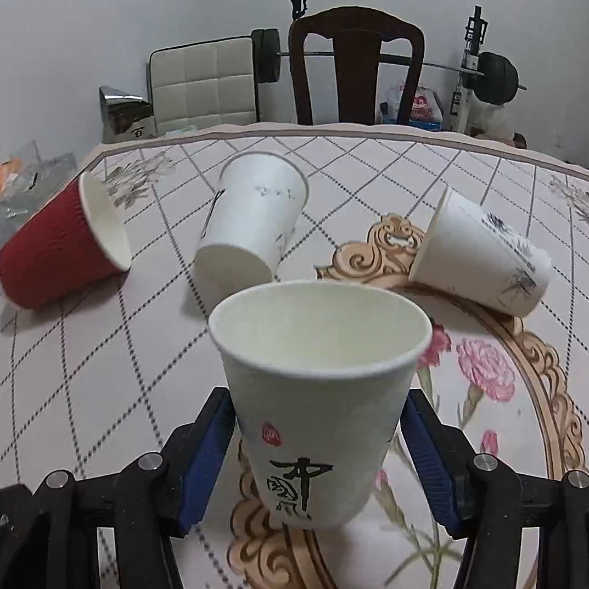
(1) the depth at the white printed cup located at (x=263, y=191), in cm?
Solution: 21.6 centimeters
(2) Ignore everything else; how wide is the white printed cup located at (x=263, y=191), in cm?
Solution: 5.8 centimeters
